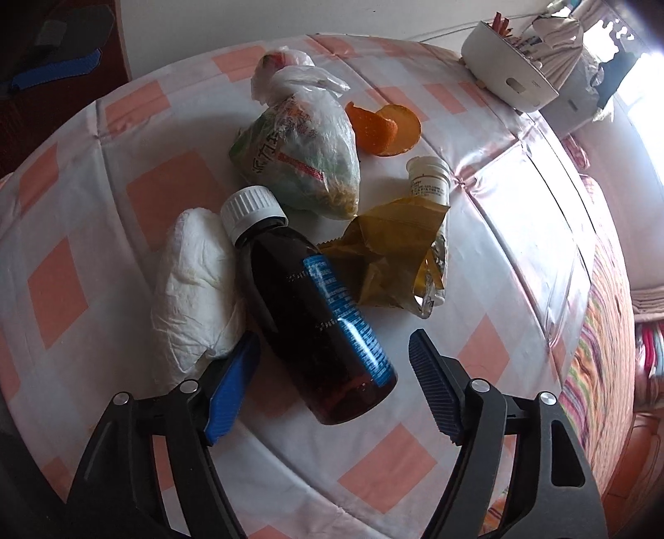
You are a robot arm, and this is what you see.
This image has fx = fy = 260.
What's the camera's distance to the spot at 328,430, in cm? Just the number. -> 12.8
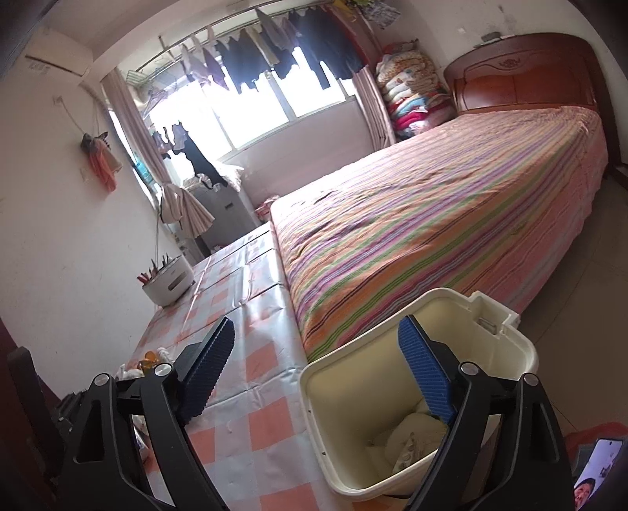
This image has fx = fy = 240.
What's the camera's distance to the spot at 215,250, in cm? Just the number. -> 218.0
